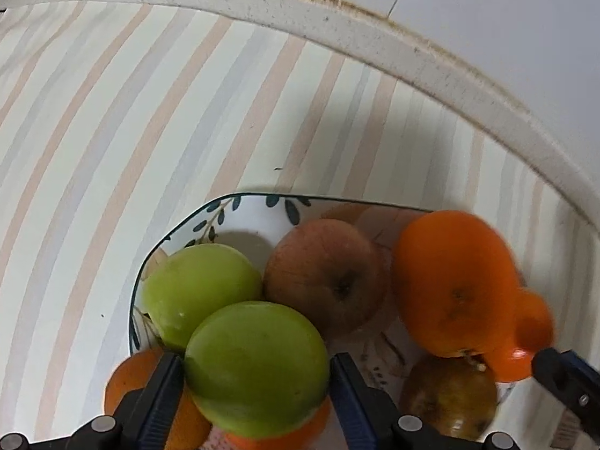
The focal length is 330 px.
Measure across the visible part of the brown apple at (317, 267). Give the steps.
Actual span ≈ 5.9 cm
Edge pixels: (279, 242), (379, 309)
Span in pixels = sqrt((379 - 279)^2 + (309 - 242)^2) = 120 px
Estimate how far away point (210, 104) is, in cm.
21.4
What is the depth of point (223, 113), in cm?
21.4
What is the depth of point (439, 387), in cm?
15.1
